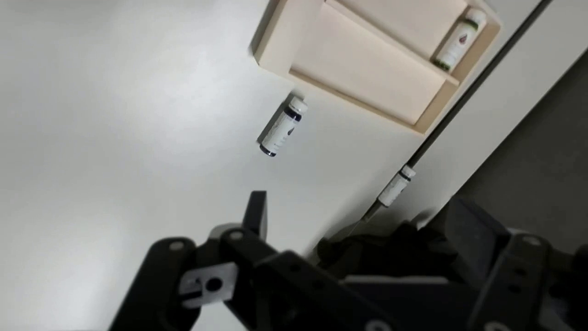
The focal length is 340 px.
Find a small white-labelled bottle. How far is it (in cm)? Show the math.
Location: (291, 116)
Edge pixels: (265, 153), (301, 99)
Span in pixels = sqrt((301 - 265)^2 + (153 - 99)^2) = 65 px
Actual span: about 8.0 cm
Depth = focal length * actual span / span in pixels = 340 * 8.0 / 65 = 41.8 cm
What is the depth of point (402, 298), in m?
0.09
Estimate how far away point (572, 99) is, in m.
0.57
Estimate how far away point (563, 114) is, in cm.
57.7
